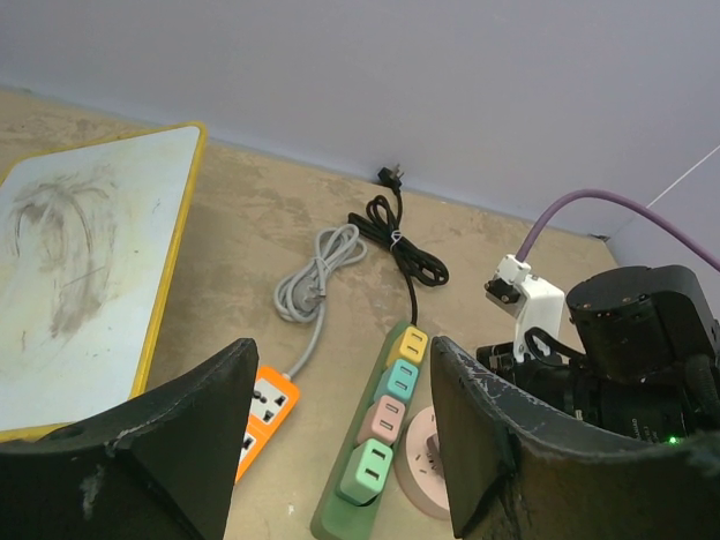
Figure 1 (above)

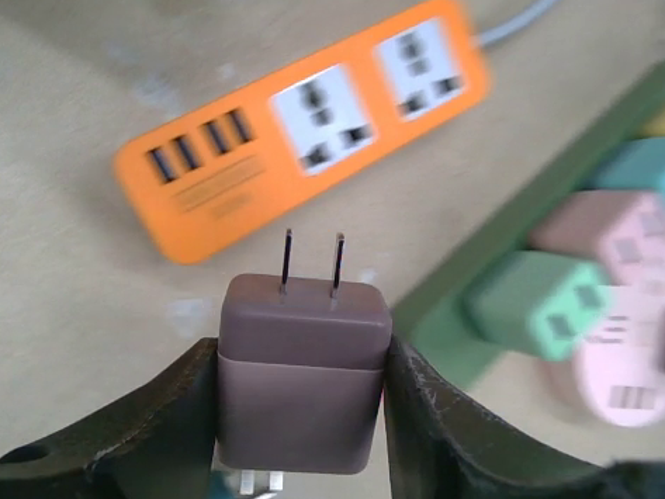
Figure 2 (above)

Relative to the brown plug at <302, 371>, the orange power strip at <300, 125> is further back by 0.09 meters.
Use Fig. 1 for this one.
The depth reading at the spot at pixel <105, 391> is 0.28 meters.
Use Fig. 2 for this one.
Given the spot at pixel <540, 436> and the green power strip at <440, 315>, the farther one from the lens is the spot at pixel <540, 436>.
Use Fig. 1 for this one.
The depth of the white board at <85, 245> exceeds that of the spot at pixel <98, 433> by 0.29 meters.
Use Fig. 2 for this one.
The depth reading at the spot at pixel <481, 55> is 0.28 meters.
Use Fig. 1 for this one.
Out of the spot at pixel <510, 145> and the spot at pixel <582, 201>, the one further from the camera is the spot at pixel <582, 201>.
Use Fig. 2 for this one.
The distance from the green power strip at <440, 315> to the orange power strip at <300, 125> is 0.11 meters.
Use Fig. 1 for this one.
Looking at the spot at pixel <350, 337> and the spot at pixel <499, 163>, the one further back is the spot at pixel <499, 163>.
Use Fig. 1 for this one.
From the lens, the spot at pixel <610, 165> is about 0.81 meters away.
